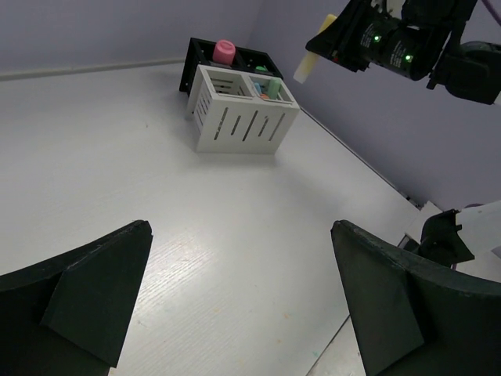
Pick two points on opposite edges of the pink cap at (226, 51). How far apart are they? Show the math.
True span ~ 4.0 cm
Edges: (215, 49), (234, 54)
Span in pixels = sqrt((234 - 215)**2 + (54 - 49)**2) = 20 px
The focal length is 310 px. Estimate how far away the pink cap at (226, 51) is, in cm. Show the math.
Depth = focal length * true span / span in pixels = 310 * 4.0 / 20 = 62.0 cm
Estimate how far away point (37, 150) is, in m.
0.474
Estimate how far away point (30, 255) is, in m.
0.373
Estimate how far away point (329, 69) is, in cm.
86.0
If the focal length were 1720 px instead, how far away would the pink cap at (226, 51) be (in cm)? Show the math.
Depth = focal length * true span / span in pixels = 1720 * 4.0 / 20 = 344.0 cm
